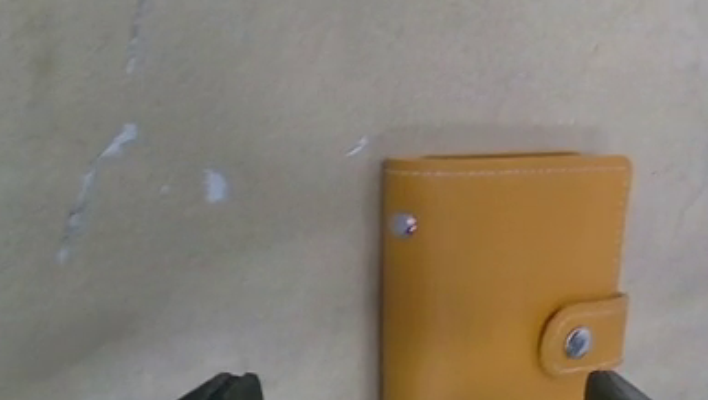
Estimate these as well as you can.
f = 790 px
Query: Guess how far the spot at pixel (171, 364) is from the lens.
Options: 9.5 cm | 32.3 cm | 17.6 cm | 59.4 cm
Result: 17.6 cm
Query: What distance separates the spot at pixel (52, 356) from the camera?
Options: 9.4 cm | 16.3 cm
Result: 16.3 cm
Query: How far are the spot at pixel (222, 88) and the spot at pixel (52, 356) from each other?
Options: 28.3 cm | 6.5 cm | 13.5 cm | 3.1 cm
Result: 6.5 cm
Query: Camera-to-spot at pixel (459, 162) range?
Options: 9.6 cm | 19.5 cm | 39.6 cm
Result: 19.5 cm
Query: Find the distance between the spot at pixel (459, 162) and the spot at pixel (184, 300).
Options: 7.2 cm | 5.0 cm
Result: 7.2 cm
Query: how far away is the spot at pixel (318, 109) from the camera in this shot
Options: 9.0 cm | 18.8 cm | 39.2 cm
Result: 18.8 cm
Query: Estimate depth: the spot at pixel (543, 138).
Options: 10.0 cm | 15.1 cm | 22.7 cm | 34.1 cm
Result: 22.7 cm
